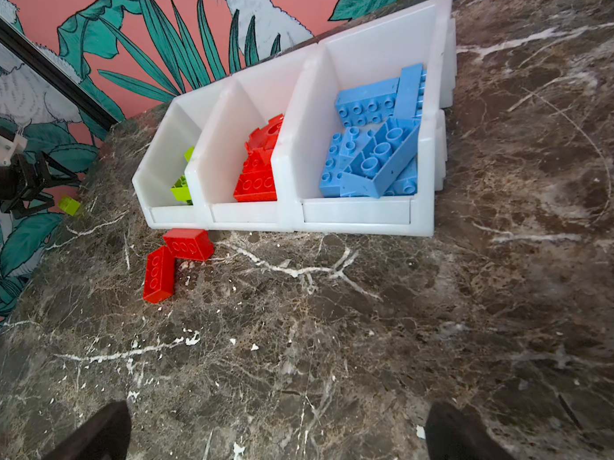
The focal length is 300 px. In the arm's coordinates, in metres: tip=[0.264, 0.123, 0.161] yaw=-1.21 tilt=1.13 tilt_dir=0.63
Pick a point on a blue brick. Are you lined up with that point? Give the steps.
Blue brick: at (363, 104)
Spot straight below the gripper: (382, 439)
Gap right in the image ≈ 0.047 m (as if seen from straight overhead; perspective puts the point's pixel left of the landing spot)
Gap up in the image ≈ 0.273 m
Image right, in the arm's axes = (cos(yaw), sin(yaw)) = (cos(-1.21), sin(-1.21)) = (0.353, -0.936)
Image up, in the arm's axes = (-sin(yaw), cos(yaw)) = (0.936, 0.353)
Move = gap right × image right + gap up × image up = 0.047 × (0.353, -0.936) + 0.273 × (0.936, 0.353) = (0.272, 0.052) m
Goal = tip + move = (0.264, 0.123) + (0.272, 0.052) = (0.536, 0.175) m
Distance to move = √(0.272² + 0.052²) = 0.277 m
Lined up (within 0.02 m)? 0.277 ≥ 0.02, so no
